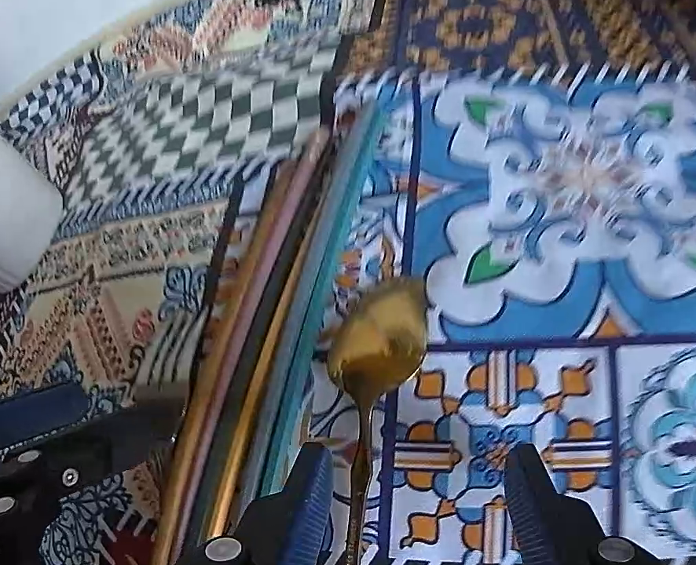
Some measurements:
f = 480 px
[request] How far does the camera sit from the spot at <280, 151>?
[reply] About 22.5 centimeters
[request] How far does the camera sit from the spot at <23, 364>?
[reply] About 23.3 centimeters
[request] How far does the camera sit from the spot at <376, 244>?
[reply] About 17.8 centimeters
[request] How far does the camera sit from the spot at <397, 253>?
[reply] About 17.2 centimeters
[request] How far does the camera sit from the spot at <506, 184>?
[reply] About 17.0 centimeters
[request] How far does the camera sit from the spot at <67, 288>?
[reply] About 24.1 centimeters
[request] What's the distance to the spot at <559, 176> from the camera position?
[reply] About 16.4 centimeters
